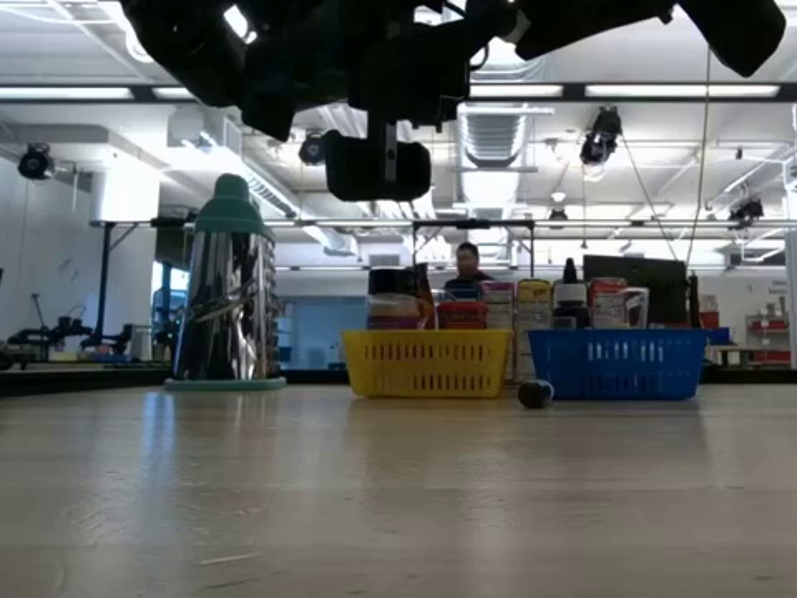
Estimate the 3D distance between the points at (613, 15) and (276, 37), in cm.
21.1
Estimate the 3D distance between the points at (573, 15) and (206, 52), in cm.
24.5
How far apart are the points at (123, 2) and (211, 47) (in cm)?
7.1
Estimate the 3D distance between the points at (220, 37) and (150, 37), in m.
0.044
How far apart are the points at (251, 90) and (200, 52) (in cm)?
3.7
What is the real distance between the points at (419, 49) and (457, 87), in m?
0.101
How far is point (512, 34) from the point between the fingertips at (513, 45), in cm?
0.8
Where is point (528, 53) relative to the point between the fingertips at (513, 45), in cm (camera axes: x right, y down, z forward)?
0.8, 0.8, -0.7
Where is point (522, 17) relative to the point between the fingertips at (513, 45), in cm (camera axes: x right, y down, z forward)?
0.4, -1.3, -0.5
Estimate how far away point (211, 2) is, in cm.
35.1
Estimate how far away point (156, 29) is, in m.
0.349
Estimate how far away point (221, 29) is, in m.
0.362
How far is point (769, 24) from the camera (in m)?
0.225
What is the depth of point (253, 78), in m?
0.374
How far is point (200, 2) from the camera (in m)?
0.351
